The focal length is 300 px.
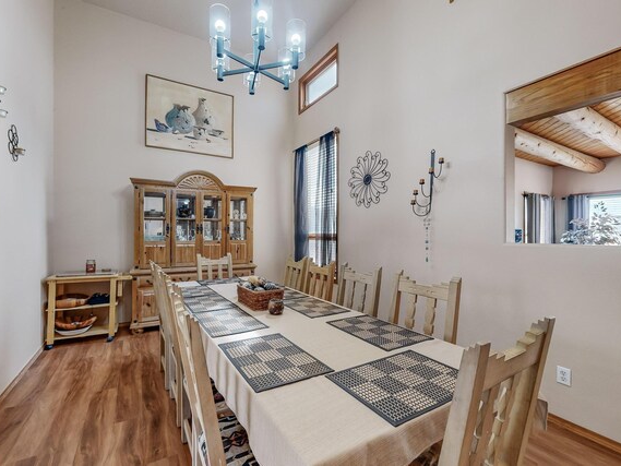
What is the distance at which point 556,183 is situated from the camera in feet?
16.4

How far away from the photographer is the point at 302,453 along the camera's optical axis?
69cm

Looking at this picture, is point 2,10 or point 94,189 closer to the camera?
point 2,10

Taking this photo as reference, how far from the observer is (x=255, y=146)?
182 inches

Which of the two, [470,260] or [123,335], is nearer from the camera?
[470,260]

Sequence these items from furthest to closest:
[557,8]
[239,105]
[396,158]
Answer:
[239,105] > [396,158] > [557,8]

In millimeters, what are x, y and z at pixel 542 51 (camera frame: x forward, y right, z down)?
(1980, 1498, -1171)

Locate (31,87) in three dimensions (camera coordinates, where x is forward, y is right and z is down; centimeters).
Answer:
(266, -255, -132)

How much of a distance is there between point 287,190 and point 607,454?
422 centimetres

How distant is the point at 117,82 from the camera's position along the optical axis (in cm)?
366

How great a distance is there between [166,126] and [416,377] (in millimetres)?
4126

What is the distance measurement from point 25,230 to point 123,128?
1.75 m

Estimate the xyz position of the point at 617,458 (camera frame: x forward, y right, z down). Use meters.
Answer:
(1.65, 1.63, 1.20)

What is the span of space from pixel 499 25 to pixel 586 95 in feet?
2.76

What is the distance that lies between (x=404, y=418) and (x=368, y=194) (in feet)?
9.00

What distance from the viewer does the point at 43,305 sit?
9.77ft

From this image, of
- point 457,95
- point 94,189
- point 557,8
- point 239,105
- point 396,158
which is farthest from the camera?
point 239,105

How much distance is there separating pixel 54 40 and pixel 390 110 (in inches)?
152

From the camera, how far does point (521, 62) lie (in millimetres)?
2076

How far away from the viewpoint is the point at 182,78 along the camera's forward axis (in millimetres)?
4053

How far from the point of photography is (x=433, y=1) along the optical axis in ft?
8.77

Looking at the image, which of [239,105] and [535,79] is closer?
[535,79]

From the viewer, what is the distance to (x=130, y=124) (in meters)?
3.74
